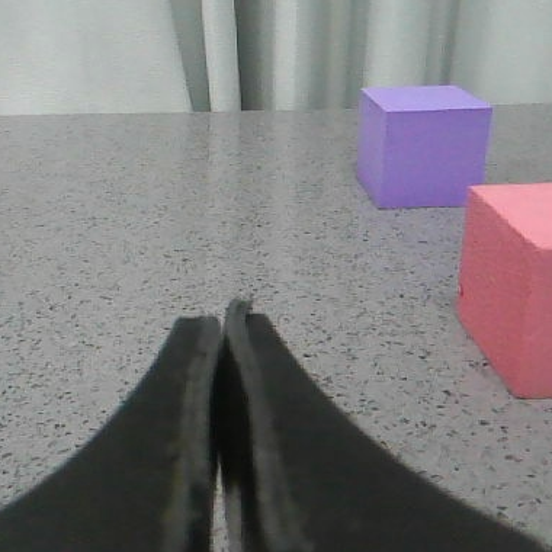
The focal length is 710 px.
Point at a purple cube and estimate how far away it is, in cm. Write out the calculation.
Position in the image: (423, 145)
Endpoints: (359, 146), (487, 146)
Span in the image = 487 − 359 = 128 px
Actual span ≈ 7.7 cm
Depth = focal length × actual span / span in the image = 710 × 7.7 / 128 = 42.7 cm
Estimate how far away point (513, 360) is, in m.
0.253
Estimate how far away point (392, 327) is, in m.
0.299
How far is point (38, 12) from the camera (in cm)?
62.1
